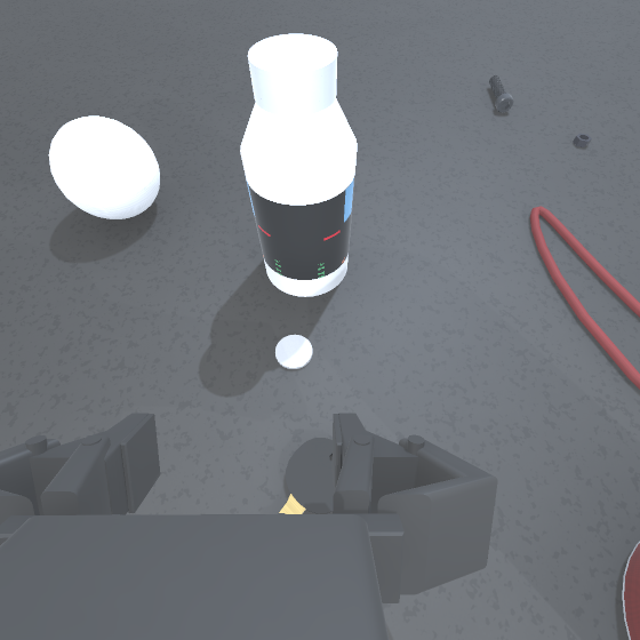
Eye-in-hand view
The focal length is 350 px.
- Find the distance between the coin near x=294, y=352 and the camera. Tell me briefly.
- The coin near x=294, y=352 sits about 0.173 m away.
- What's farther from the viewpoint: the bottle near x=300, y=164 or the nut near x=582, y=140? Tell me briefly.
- The nut lies farther out.
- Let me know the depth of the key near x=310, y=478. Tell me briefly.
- 0.141 m, roughly.
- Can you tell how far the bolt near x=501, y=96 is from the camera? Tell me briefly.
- 0.284 m, roughly.
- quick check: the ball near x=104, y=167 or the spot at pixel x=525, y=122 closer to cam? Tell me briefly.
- Going with the ball near x=104, y=167.
